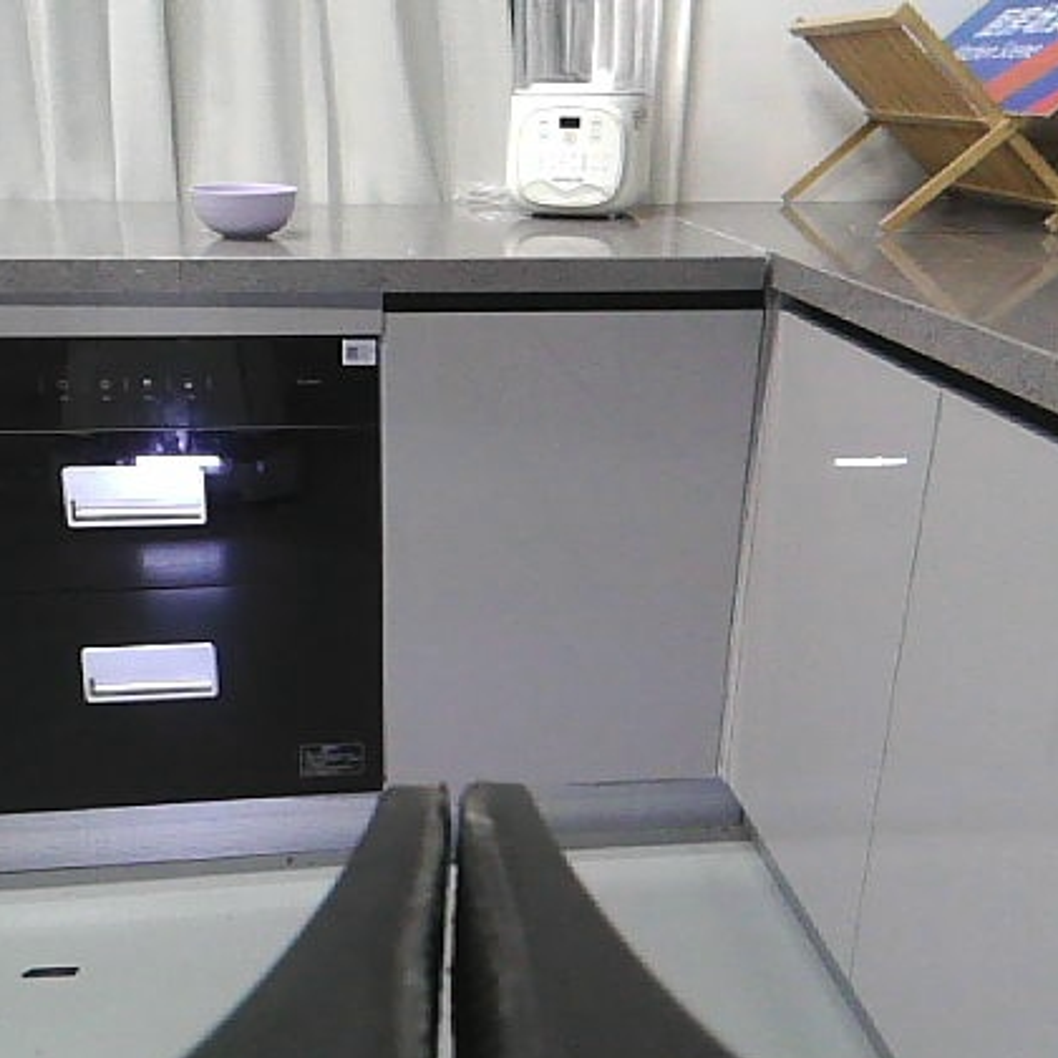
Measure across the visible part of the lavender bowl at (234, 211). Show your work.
Actual size ~ 11.8 cm
Endpoints: (195, 211), (293, 211)
Size in pixels = 293 - 195 = 98 px
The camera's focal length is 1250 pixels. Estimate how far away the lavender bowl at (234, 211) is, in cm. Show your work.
Distance from the camera = focal length * actual size / size in pixels = 1250 * 11.8 / 98 = 150.5 cm
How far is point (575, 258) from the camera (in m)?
1.45
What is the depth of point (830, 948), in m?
1.37
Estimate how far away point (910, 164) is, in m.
2.07
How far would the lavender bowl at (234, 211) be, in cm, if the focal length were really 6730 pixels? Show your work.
Distance from the camera = focal length * actual size / size in pixels = 6730 * 11.8 / 98 = 810.3 cm
